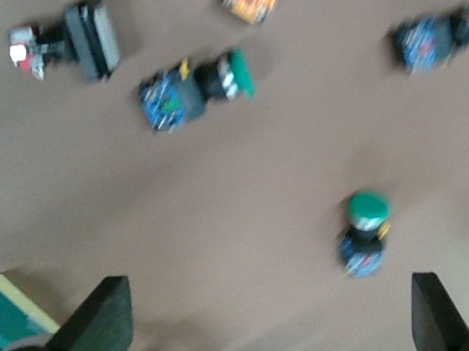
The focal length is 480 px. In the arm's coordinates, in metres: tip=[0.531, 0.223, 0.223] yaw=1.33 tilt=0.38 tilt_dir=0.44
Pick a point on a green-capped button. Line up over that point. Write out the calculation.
Green-capped button: at (364, 231)
Going straight down, the gripper lands at: (216, 87)
Error right in the picture ≈ 0.121 m
Error up in the picture ≈ -0.159 m
Picture right, in the arm's axes = (cos(yaw), sin(yaw)) = (cos(1.33), sin(1.33)) = (0.238, 0.971)
Picture up, in the arm's axes = (-sin(yaw), cos(yaw)) = (-0.971, 0.238)
Move = error right × picture right + error up × picture up = 0.121 × (0.238, 0.971) + (-0.159) × (-0.971, 0.238) = (0.183, 0.080) m
Target = tip + move = (0.531, 0.223) + (0.183, 0.080) = (0.714, 0.303) m
Length of the move = √(0.183² + 0.080²) = 0.200 m
Lined up before the move (within 0.02 m)? 0.200 ≥ 0.02, so no
